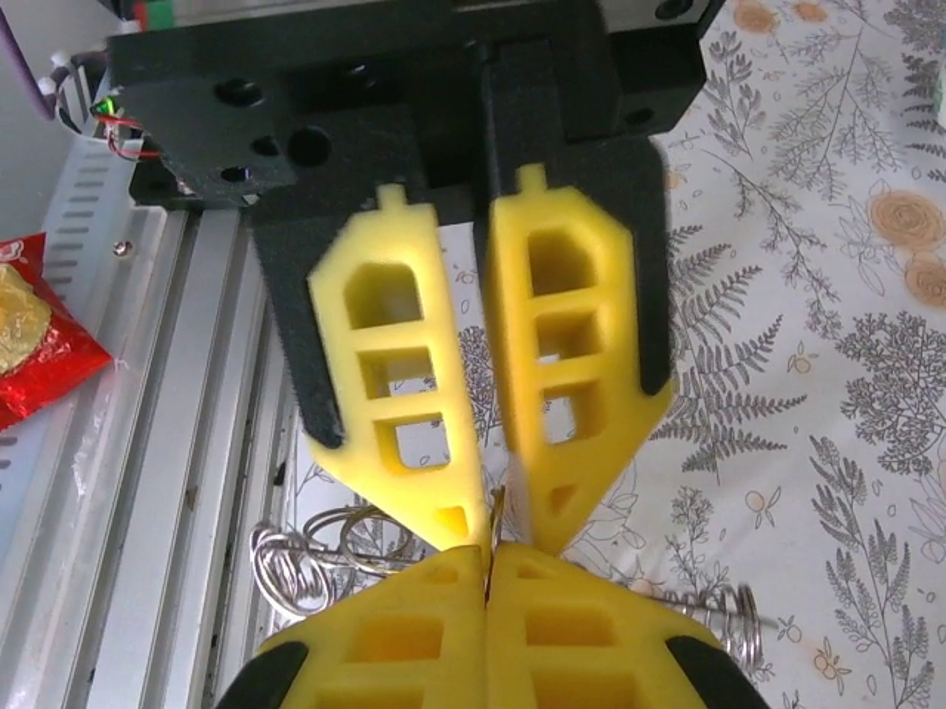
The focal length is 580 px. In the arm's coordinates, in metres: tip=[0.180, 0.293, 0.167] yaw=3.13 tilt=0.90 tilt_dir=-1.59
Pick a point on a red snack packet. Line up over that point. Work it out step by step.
Red snack packet: at (50, 355)
Going straight down, the gripper lands at: (477, 614)
Gap right in the image ≈ -0.193 m
Gap up in the image ≈ 0.108 m
Image right, in the arm's axes = (cos(yaw), sin(yaw)) = (cos(3.13), sin(3.13)) = (-1.000, 0.012)
Image up, in the arm's axes = (-sin(yaw), cos(yaw)) = (-0.012, -1.000)
Move = gap right × image right + gap up × image up = -0.193 × (-1.000, 0.012) + 0.108 × (-0.012, -1.000) = (0.192, -0.110) m
Target = tip + move = (0.180, 0.293) + (0.192, -0.110) = (0.372, 0.183) m
Distance to move = √(0.192² + (-0.110)²) = 0.221 m
Already lined up (within 0.02 m)? 0.221 ≥ 0.02, so no
